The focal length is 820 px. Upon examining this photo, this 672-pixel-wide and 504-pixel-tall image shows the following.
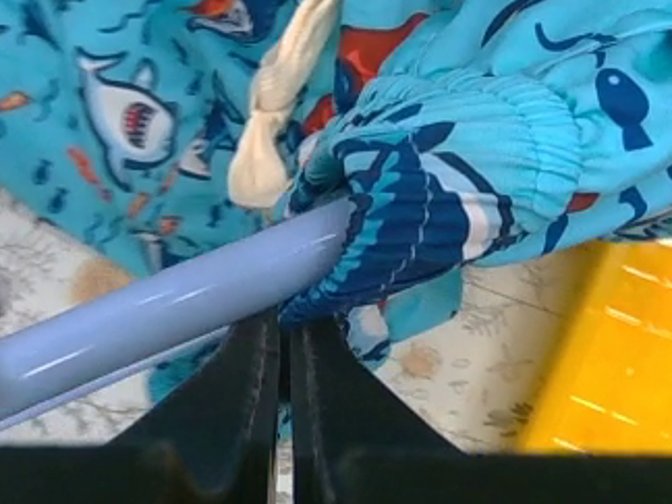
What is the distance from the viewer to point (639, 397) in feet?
1.461

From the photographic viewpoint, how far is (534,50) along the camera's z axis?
14.8 centimetres

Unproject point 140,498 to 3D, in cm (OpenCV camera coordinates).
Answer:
(-0.8, 1.0, 3.5)

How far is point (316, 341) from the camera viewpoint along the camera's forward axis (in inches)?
4.52

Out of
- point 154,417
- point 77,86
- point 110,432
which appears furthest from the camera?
point 110,432

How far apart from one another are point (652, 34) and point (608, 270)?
281 mm

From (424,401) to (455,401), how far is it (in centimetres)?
1.7

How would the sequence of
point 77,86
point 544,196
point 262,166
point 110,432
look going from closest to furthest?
point 544,196, point 262,166, point 77,86, point 110,432

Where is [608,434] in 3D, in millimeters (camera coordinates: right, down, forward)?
(145, 97, 447)

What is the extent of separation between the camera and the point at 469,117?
13.0 centimetres

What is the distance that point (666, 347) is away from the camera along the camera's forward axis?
443 mm

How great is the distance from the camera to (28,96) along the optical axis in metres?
0.424

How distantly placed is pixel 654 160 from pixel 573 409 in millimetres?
337

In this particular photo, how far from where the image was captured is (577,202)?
0.436 ft

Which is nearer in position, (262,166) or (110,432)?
(262,166)

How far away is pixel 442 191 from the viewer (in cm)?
12.2

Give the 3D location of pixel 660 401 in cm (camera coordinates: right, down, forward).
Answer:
(17.2, 7.9, 44.5)

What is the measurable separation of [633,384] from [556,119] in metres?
0.350

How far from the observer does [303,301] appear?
12.8 centimetres

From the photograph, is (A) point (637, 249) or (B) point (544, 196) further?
(A) point (637, 249)

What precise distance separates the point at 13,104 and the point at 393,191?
362mm

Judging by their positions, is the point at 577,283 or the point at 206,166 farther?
the point at 577,283

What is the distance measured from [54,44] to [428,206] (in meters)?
0.355
